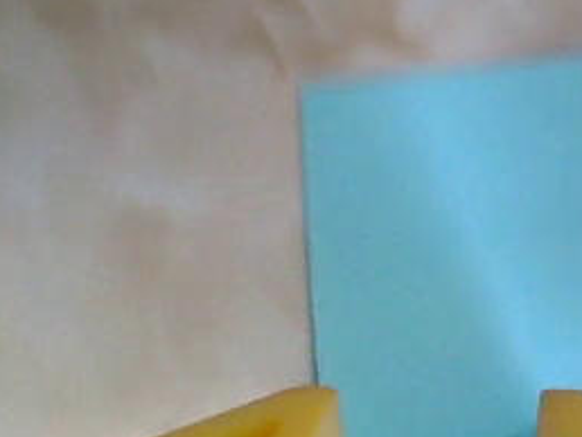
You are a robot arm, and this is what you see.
In this picture, how far from the camera is the spot at pixel (41, 435)?
(A) 283 mm
(B) 151 mm
(C) 532 mm
(D) 80 mm
B

In this picture, how far from the camera is the spot at pixel (134, 343)?
(A) 156 mm
(B) 36 mm
(C) 75 mm
A

In this picture, how far from the camera is the spot at pixel (382, 163)?
(A) 377 mm
(B) 86 mm
(C) 180 mm
(D) 791 mm
C

